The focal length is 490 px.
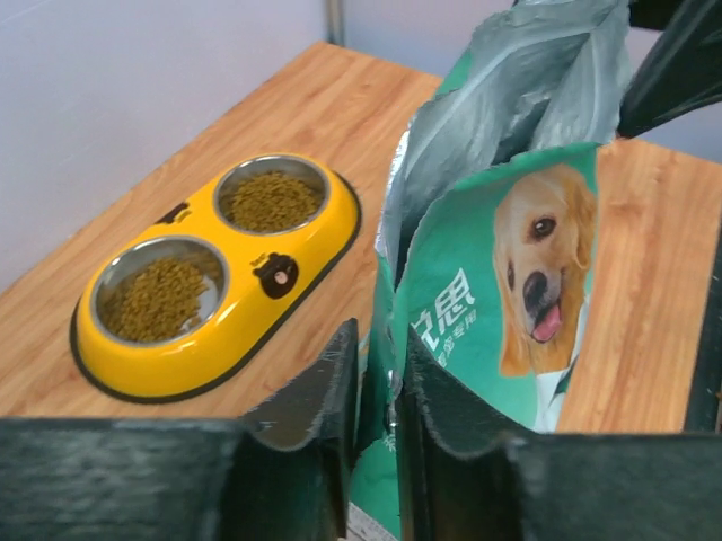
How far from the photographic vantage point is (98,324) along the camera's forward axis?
48.5cm

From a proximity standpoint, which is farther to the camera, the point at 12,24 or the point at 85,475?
the point at 12,24

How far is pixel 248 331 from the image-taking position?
0.50 meters

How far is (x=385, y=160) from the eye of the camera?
2.272ft

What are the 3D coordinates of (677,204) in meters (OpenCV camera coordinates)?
(0.422, -0.088, 0.629)

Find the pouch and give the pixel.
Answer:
(469, 292)

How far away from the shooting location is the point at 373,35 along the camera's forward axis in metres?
0.88

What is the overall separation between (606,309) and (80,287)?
0.60 m

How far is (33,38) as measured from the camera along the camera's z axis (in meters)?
0.49

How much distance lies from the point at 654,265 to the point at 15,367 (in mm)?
716

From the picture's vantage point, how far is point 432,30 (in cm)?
81.8

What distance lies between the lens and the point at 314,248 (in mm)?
555

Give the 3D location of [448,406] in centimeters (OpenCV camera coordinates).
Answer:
(1.5, 2.4, 8.5)

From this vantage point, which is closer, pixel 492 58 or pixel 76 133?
pixel 492 58

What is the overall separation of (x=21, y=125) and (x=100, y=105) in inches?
3.64

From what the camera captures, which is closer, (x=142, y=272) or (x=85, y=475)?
(x=85, y=475)

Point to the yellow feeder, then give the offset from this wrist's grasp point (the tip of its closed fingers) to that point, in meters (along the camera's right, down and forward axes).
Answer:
(199, 360), offset (-0.161, 0.068, 0.327)

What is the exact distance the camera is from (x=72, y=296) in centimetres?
55.9

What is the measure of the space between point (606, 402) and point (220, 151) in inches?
23.12
